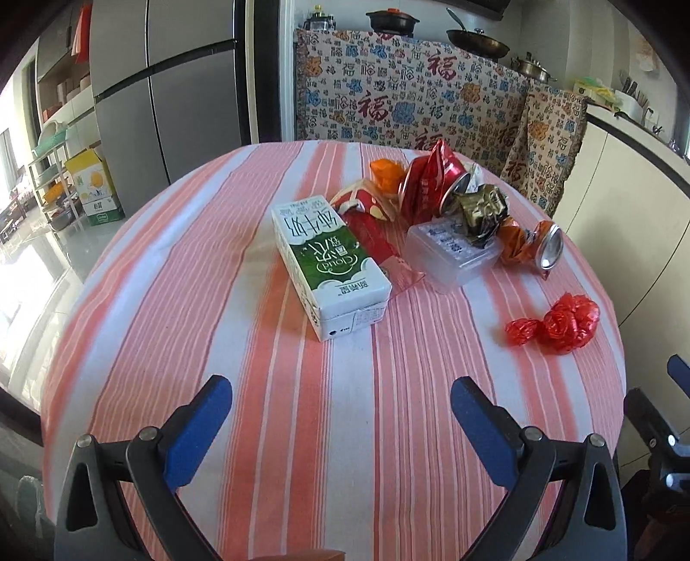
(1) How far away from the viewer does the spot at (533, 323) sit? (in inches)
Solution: Roughly 6.6 inches
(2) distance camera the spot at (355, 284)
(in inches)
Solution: Roughly 6.1 inches
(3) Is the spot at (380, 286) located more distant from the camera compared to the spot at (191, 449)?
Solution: Yep
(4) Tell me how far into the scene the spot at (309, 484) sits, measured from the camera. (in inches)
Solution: Roughly 4.4 inches
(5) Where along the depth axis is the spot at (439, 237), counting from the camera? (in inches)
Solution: Roughly 7.9 inches
